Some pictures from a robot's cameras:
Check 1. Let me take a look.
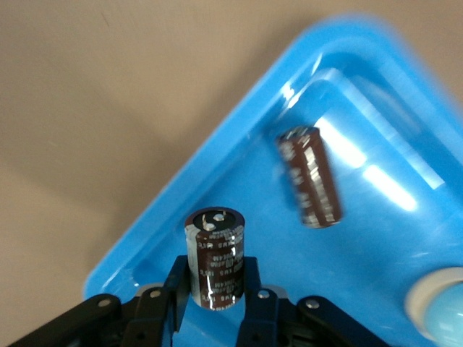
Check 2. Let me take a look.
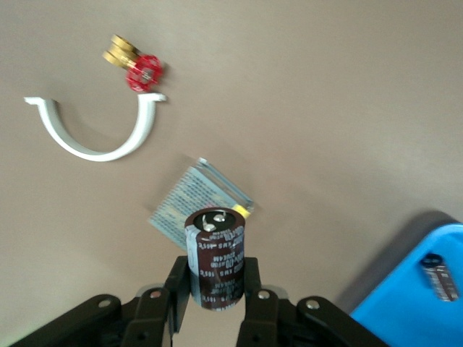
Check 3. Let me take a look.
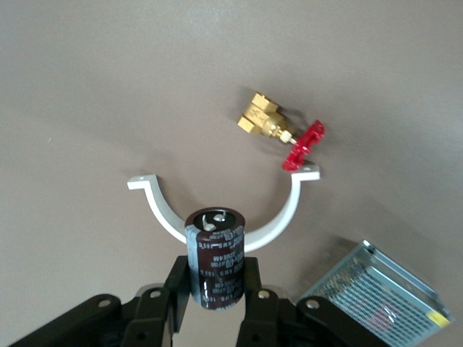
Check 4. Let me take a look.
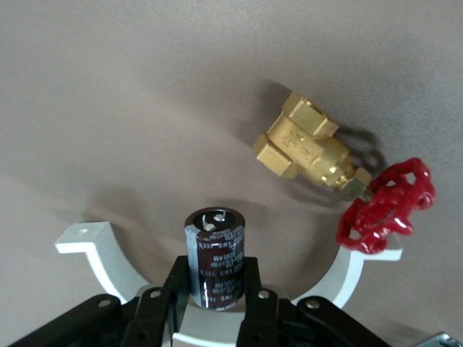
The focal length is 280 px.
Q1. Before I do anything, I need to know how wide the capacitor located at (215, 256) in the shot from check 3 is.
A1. approx. 28 mm

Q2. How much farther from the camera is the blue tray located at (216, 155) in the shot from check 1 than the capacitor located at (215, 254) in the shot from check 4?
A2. 28 mm

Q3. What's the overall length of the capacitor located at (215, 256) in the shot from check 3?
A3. approx. 52 mm

